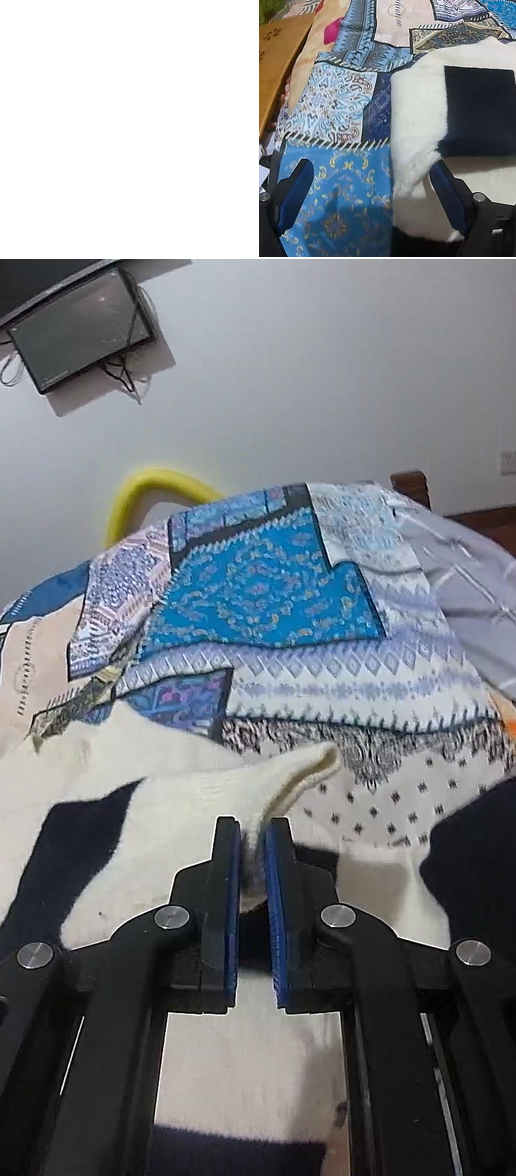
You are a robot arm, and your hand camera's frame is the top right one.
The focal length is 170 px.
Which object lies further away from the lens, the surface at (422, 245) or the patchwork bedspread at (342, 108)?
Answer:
the patchwork bedspread at (342, 108)
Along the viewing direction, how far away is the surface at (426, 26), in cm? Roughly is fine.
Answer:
around 40 cm
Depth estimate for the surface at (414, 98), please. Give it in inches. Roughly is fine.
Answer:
around 8 in
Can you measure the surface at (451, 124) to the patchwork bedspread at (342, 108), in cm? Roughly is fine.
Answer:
around 15 cm
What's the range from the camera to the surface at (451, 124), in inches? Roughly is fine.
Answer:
around 7 in
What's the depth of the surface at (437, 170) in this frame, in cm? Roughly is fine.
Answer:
around 10 cm
